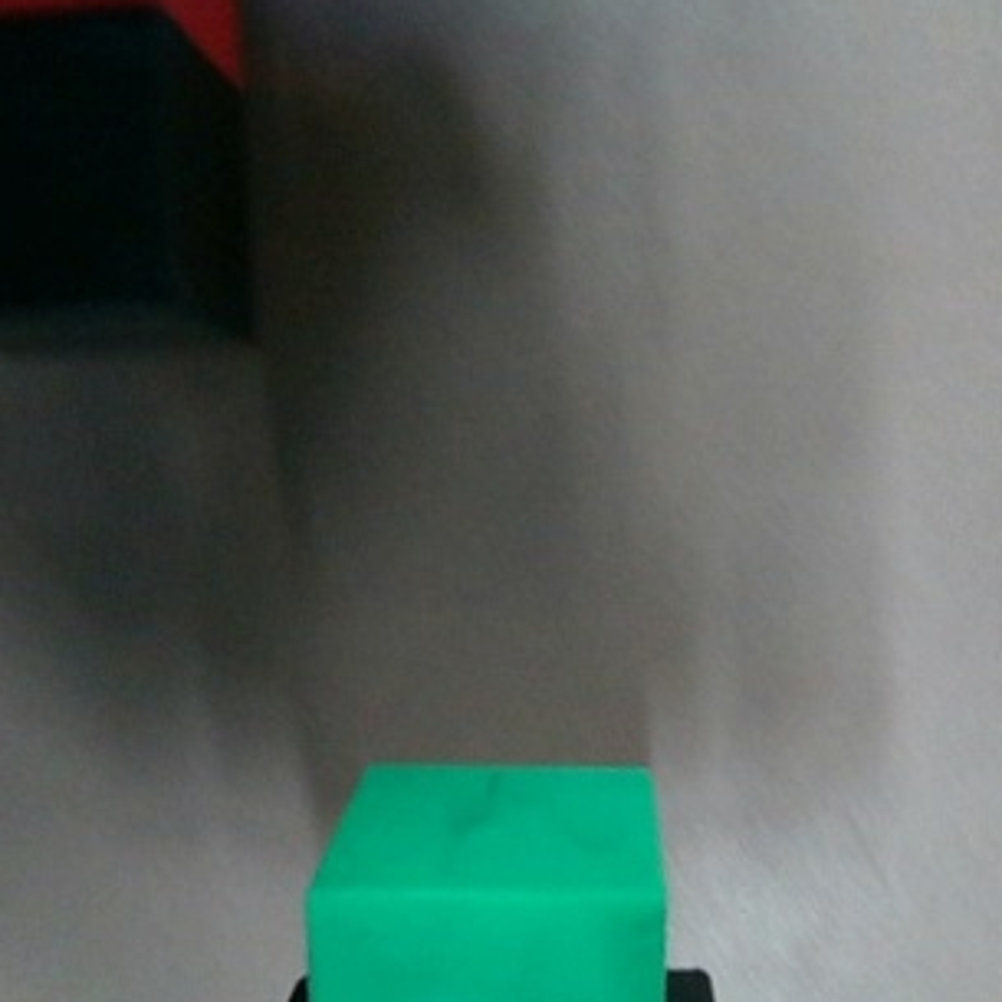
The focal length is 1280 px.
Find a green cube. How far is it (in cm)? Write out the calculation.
Location: (487, 901)
Endpoints: (310, 983), (661, 983)
Size in the image = 661 - 310 = 351 px
True size ≈ 3.5 cm
Depth = focal length * true size / size in the image = 1280 * 3.5 / 351 = 12.8 cm
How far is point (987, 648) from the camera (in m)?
0.192
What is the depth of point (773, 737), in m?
0.194
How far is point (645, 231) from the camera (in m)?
0.186
